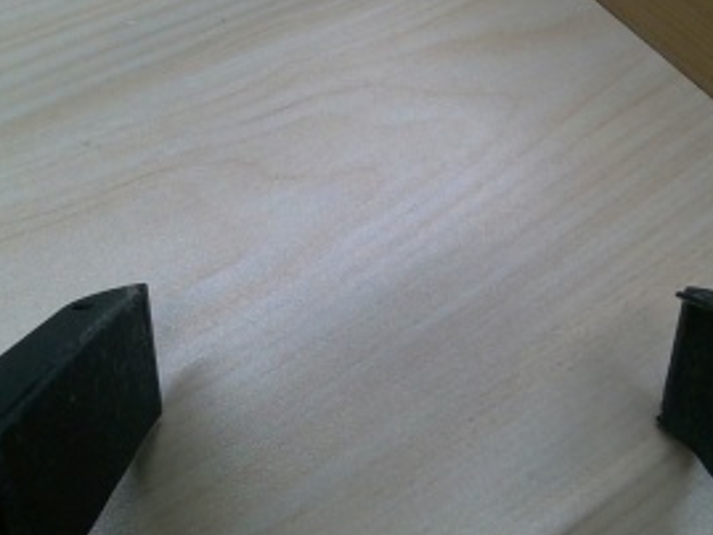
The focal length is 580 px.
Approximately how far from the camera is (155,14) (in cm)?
15.6

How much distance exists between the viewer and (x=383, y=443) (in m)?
0.103

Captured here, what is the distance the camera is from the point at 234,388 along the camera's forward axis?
0.107 meters

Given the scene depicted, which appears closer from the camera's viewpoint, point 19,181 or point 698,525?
point 698,525

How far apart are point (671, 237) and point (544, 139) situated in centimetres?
3.6

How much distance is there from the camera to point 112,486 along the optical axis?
0.075m

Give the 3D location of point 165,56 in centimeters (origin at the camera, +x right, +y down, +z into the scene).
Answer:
(-4.9, -5.4, 14.9)

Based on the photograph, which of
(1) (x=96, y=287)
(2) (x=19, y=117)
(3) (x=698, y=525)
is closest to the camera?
(3) (x=698, y=525)

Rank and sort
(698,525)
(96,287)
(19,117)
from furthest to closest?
(19,117), (96,287), (698,525)

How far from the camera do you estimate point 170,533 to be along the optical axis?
95 millimetres

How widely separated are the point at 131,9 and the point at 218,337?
0.330ft

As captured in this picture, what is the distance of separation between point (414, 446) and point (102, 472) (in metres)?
0.053

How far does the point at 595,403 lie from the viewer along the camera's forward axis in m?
0.106

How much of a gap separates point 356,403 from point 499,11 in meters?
0.114

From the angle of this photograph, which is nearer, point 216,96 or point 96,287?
point 96,287

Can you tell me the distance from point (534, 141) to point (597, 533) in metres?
0.085

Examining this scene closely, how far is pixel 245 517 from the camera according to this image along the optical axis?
0.316 ft

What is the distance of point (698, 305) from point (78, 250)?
0.116m

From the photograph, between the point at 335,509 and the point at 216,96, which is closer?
the point at 335,509

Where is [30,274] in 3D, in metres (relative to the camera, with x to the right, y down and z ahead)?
(-0.067, 0.001, 0.119)

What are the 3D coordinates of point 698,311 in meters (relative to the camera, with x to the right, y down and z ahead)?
(0.051, 0.007, 0.085)

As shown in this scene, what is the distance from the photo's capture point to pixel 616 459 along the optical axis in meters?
0.102

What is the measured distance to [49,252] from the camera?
121 mm
